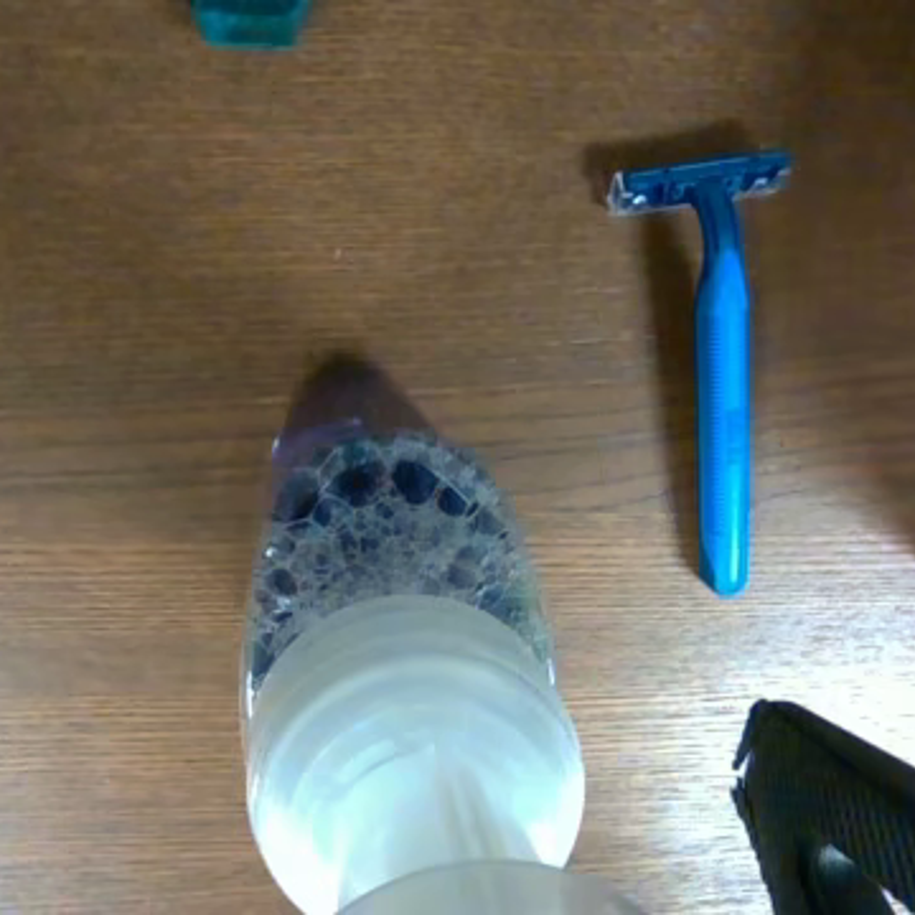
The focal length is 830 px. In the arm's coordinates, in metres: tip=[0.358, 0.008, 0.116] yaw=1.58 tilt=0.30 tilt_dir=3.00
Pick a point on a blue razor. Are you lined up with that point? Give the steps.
Blue razor: pixel (700, 186)
Where the gripper would land: (346, 751)
Offset right in the picture ~ 0.090 m
Offset up in the picture ~ 0.083 m
Picture right, in the arm's axes = (cos(yaw), sin(yaw)) = (cos(1.58), sin(1.58)) = (-0.009, 1.000)
Picture up, in the arm's axes = (-sin(yaw), cos(yaw)) = (-1.000, -0.009)
Move = offset right * picture right + offset up * picture up = 0.090 * (-0.009, 1.000) + 0.083 * (-1.000, -0.009) = (-0.084, 0.089) m
Target = tip + move = (0.358, 0.008) + (-0.084, 0.089) = (0.274, 0.097) m
Length of the move = sqrt((-0.084)**2 + 0.089**2) = 0.122 m
Lined up (within 0.02 m)? 0.122 >= 0.02, so no
